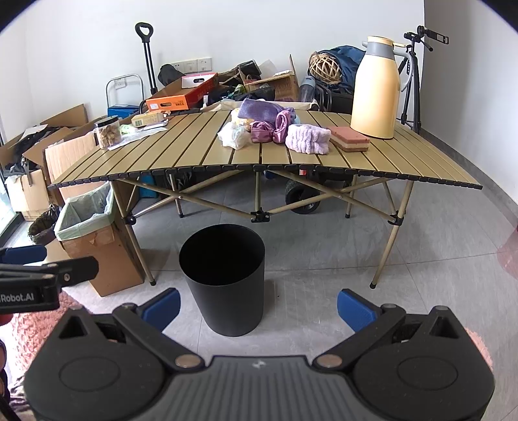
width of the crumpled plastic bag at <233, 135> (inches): 2.5
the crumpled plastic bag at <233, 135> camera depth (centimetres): 48.6
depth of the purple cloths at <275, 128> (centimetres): 54.2
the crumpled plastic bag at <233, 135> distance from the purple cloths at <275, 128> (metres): 0.119
